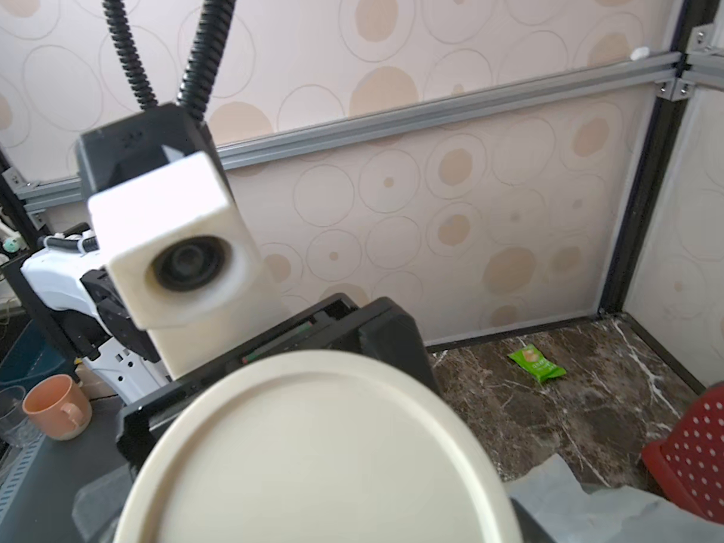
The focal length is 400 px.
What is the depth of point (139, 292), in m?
0.095
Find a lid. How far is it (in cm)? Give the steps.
Location: (317, 527)
Edge pixels: (126, 503), (508, 503)
Size in pixels = 508 - 126 = 382 px
Physical size ≈ 7.5 cm
Distance = focal length * physical size / size in pixels = 400 * 7.5 / 382 = 7.9 cm
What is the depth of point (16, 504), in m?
0.702
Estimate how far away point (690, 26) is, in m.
0.557
